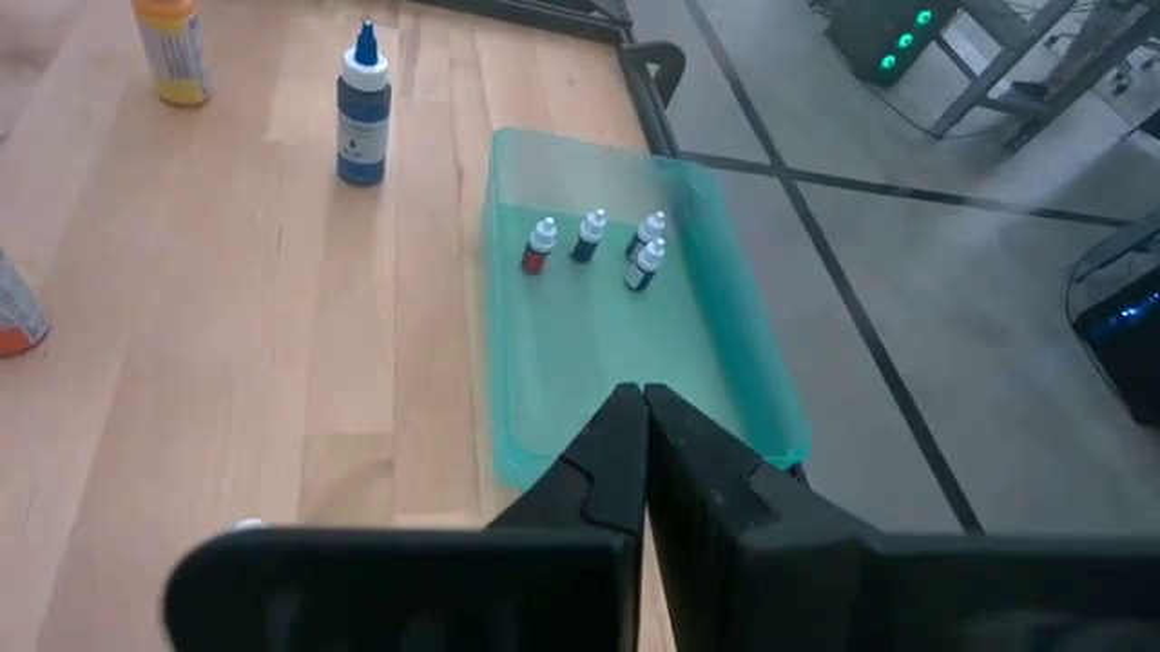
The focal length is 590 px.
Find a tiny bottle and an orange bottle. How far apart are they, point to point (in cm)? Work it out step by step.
Tiny bottle: pixel (589, 234), depth ≈ 44.4 cm
Orange bottle: pixel (187, 82), depth ≈ 41.5 cm
Offset across the image ≈ 30.7 cm
Depth offset = 44.4 − 41.5 = 2.9 cm
Distance = √(offset across the image² + depth offset²) = √(30.7² + 2.9²) = 30.8 cm
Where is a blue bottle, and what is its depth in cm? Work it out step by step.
Location: (365, 84)
Edge pixels: (338, 104), (388, 104)
Span in the image = 388 − 338 = 50 px
Actual span ≈ 3.3 cm
Distance from the camera = focal length × actual span / span in the image = 590 × 3.3 / 50 = 38.9 cm
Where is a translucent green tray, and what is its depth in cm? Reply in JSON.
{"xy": [586, 335], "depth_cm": 42.5}
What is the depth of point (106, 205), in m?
0.36
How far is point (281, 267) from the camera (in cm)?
37.8
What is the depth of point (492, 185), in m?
0.40
